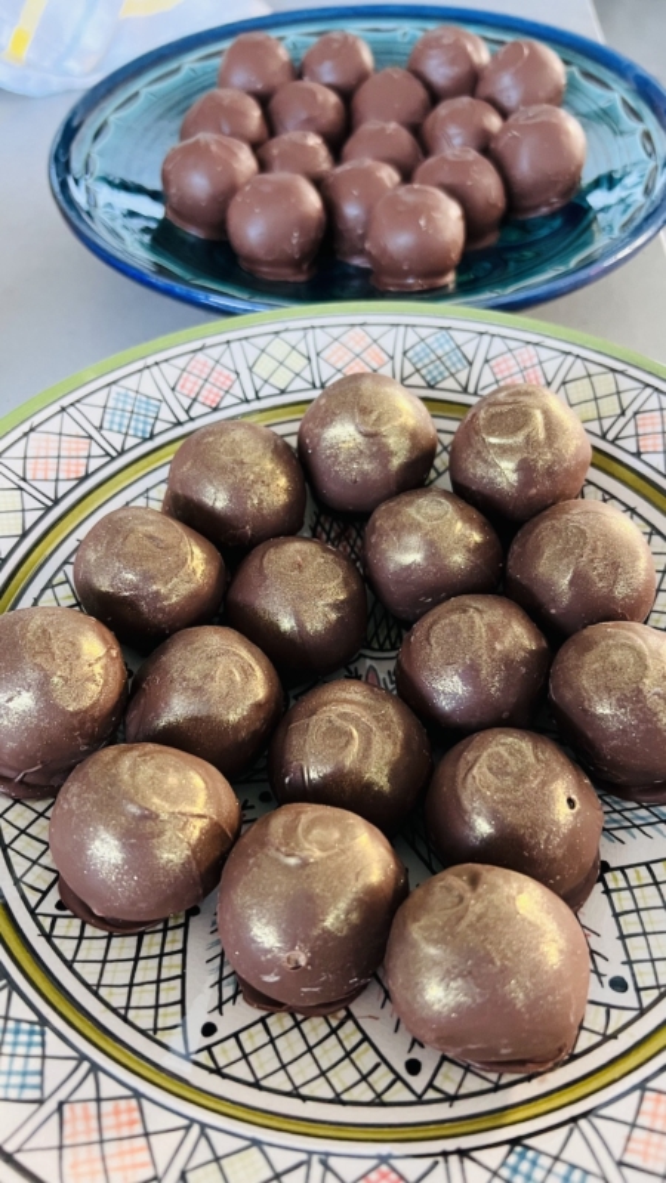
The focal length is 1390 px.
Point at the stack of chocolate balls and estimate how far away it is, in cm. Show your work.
Position in the image: (373, 153)
Edge pixels: (163, 176), (583, 135)
Span in the image = √((583 - 163)² + (176 - 135)²) = 422 px
True span ≈ 12.4 cm
Distance from the camera = focal length · true span / span in the image = 1390 · 12.4 / 422 = 40.8 cm
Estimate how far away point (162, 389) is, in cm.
34.3
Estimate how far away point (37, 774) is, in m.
0.28
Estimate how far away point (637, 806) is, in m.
0.28
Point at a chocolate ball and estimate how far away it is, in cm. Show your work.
Position in the image: (308, 907)
Edge pixels: (281, 1009), (335, 809)
Span in the image = √((335 - 281)² + (1009 - 809)²) = 207 px
True span ≈ 3.7 cm
Distance from the camera = focal length · true span / span in the image = 1390 · 3.7 / 207 = 24.8 cm
